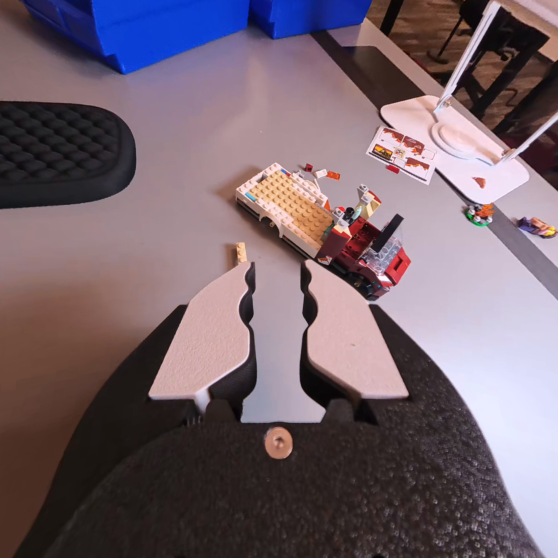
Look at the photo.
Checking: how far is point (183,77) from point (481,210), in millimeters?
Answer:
449 millimeters
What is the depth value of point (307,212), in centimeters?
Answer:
24.2 centimeters
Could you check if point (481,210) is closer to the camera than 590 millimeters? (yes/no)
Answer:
Yes
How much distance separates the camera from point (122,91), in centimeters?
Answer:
30.0 centimeters
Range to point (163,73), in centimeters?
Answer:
33.1 centimeters
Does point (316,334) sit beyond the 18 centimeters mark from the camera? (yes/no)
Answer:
No
